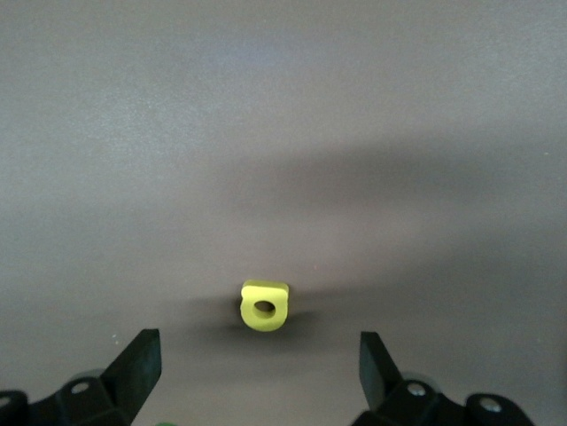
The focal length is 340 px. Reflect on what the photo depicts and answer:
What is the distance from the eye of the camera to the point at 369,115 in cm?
16.2

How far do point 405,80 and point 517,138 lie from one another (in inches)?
2.39

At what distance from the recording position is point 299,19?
156mm

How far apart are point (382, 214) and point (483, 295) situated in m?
0.070

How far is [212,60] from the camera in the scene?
0.161m

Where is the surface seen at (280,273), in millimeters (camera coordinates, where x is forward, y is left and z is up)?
(180, 3, -31)

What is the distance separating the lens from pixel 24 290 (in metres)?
0.190

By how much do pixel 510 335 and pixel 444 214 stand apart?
0.077m

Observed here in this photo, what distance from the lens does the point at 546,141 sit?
0.527ft

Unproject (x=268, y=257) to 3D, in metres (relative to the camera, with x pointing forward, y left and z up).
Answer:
(0.179, 0.009, -0.023)

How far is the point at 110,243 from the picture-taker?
0.596 feet

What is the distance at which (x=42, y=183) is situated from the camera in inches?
6.97

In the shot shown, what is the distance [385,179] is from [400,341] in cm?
8.8

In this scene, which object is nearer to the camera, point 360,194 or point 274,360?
point 360,194

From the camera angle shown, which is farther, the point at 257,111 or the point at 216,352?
the point at 216,352

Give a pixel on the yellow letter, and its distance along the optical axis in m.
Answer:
[264, 306], 0.182 m

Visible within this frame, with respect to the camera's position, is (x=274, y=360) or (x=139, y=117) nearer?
(x=139, y=117)

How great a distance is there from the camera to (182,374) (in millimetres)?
195
